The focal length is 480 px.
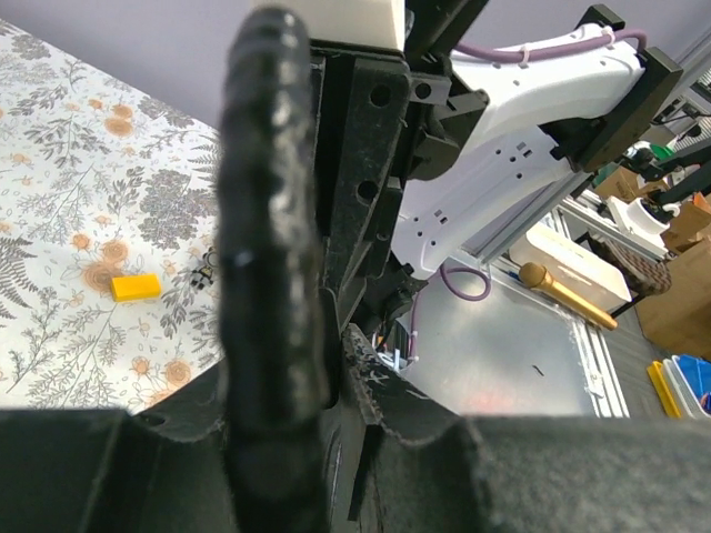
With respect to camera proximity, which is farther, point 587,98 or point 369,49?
point 587,98

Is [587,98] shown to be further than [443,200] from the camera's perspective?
No

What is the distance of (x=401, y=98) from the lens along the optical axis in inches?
6.53

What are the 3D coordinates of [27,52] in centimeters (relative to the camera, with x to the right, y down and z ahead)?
(-49.9, -32.6, 68.0)

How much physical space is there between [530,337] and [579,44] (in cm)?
58.3

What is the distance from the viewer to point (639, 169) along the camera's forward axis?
1259 mm

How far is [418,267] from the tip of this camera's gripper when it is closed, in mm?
406

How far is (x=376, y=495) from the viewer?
65 millimetres

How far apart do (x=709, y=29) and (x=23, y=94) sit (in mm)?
930

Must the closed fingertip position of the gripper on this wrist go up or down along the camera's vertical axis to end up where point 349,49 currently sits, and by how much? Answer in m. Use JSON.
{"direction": "up", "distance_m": 0.099}

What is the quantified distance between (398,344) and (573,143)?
1.132ft

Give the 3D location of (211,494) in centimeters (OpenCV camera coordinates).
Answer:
(-1.8, 2.9, 5.9)

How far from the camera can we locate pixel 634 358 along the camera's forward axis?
2.790 meters

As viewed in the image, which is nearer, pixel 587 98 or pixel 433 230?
pixel 587 98

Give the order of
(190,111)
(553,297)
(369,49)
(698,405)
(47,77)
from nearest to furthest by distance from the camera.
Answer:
(369,49) → (47,77) → (190,111) → (553,297) → (698,405)

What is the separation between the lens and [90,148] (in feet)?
2.053

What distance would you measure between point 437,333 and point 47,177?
0.581 metres

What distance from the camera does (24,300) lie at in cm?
45.5

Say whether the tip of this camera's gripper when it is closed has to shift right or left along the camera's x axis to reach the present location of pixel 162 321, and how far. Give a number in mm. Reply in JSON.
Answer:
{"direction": "left", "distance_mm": 202}

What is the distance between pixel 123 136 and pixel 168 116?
102 millimetres

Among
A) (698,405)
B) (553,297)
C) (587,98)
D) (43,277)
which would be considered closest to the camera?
(587,98)

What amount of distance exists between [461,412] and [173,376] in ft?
1.281

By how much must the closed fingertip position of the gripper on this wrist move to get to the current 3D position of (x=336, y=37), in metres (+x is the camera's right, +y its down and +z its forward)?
(0.009, -0.103, 0.024)

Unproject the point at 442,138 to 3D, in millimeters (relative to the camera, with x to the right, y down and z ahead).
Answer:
(53, -79, 303)

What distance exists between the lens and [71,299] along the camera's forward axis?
482 millimetres

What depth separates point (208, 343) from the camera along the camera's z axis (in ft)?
1.750

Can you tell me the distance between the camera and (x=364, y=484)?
0.078 m
